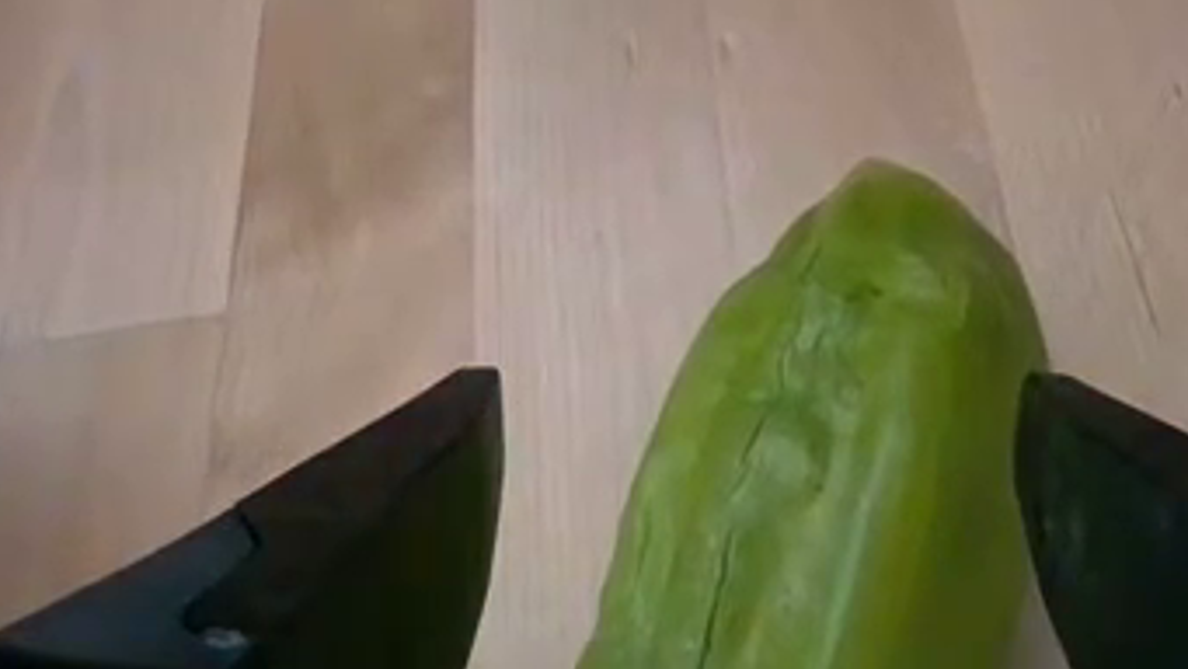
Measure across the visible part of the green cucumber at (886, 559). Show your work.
Actual span ≈ 4.9 cm
Opposite edges: (639, 477), (1023, 605)
Span in the image = √((1023 - 639)² + (605 - 477)²) = 405 px
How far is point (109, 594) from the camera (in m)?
0.062
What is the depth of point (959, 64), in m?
0.206
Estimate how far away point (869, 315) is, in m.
0.141
